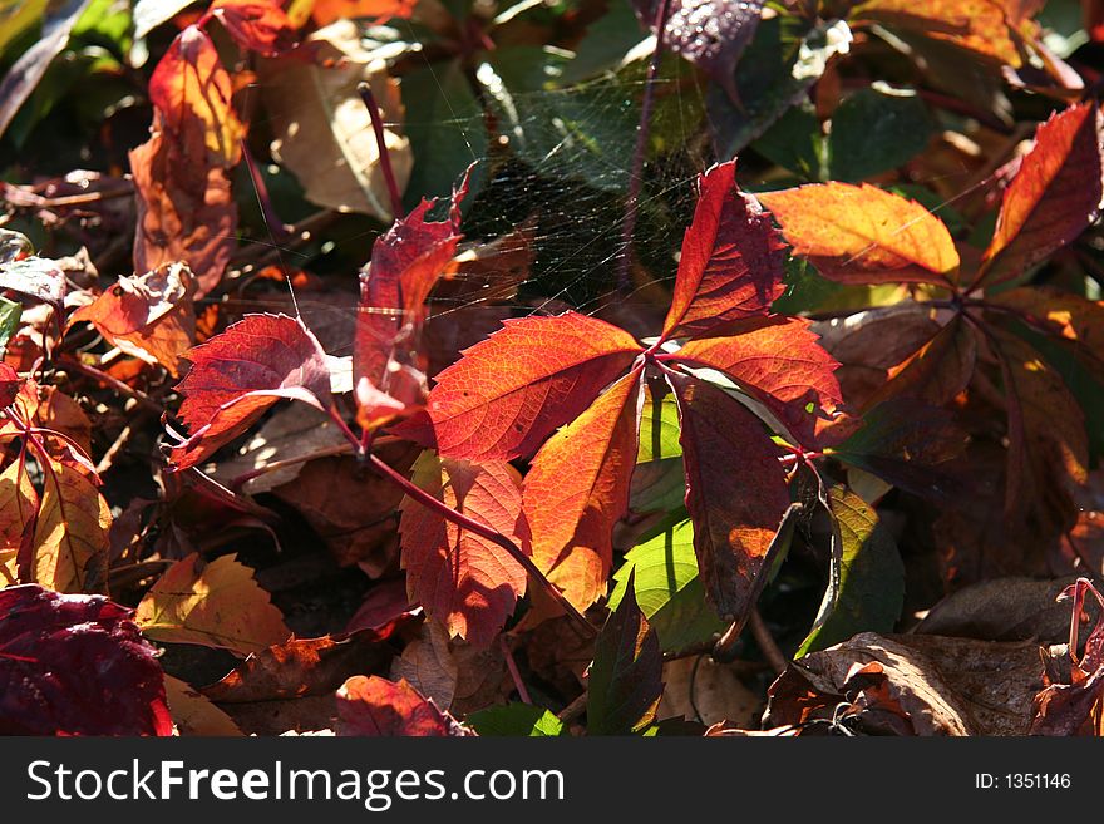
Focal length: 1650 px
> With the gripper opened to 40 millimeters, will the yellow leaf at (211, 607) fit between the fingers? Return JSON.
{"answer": true}
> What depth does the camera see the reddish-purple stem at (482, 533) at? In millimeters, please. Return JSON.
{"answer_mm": 477}
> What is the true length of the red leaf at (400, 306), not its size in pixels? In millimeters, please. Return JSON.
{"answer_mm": 66}
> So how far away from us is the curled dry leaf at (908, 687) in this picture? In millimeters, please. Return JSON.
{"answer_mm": 479}
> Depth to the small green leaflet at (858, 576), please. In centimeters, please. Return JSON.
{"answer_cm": 51}
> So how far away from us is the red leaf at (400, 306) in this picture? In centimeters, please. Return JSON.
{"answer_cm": 41}
